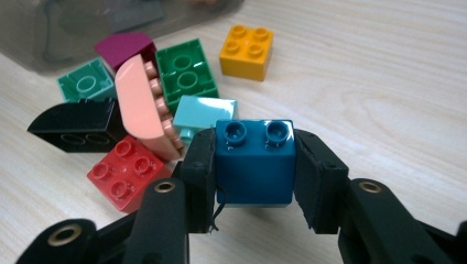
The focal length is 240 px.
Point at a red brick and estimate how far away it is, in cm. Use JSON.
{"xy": [125, 169], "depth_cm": 12.8}
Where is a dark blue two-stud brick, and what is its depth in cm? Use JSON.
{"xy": [253, 165], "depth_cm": 8.8}
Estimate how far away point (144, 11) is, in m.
0.211
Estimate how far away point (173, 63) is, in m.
0.159
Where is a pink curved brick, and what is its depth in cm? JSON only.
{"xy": [139, 107], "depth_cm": 13.2}
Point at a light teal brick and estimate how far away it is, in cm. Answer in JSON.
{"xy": [206, 113], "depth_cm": 12.7}
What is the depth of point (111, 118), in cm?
13.2
